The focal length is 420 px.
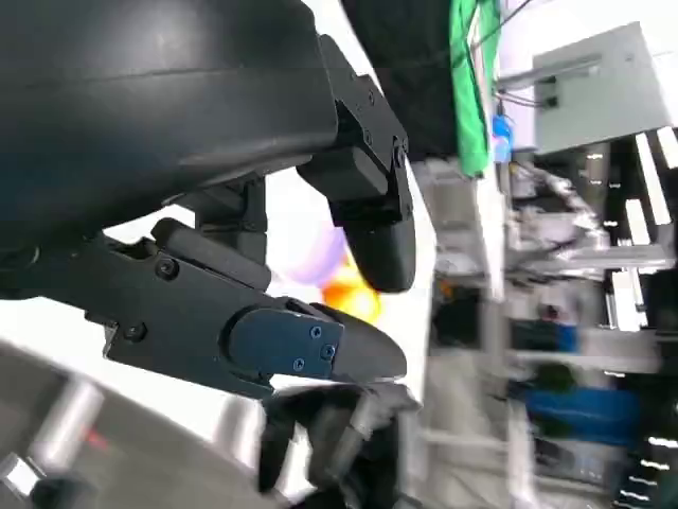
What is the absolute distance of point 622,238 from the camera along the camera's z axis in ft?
13.48

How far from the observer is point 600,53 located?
1385mm

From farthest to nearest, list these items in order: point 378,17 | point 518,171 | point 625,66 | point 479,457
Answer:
point 479,457 → point 518,171 → point 625,66 → point 378,17

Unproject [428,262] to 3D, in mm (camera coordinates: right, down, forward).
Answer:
(172, 13, 860)

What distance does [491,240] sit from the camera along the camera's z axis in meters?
1.47

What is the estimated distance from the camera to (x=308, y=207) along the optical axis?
1.378 feet

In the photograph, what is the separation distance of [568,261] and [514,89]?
4.366 ft

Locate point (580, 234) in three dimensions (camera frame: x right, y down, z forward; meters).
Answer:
(1.283, -0.116, 2.261)

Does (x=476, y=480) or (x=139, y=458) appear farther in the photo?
(x=476, y=480)

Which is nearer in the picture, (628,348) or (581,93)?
(581,93)

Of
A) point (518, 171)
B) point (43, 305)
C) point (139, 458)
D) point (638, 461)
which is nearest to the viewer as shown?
point (43, 305)

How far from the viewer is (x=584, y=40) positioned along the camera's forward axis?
147.5 cm

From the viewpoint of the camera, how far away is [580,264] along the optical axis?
7.883 feet

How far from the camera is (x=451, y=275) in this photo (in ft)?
7.95

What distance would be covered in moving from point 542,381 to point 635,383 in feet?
2.98

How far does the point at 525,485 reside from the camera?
8.509ft

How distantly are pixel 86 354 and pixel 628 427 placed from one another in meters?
5.52

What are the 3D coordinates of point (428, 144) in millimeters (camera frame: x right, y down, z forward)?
(212, -283, 1057)

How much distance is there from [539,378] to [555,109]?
422.0 cm

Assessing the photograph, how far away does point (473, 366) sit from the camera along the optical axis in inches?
165.19

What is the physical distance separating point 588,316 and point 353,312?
5051 millimetres

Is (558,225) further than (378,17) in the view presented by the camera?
Yes

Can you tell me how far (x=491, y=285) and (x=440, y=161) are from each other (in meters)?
0.61
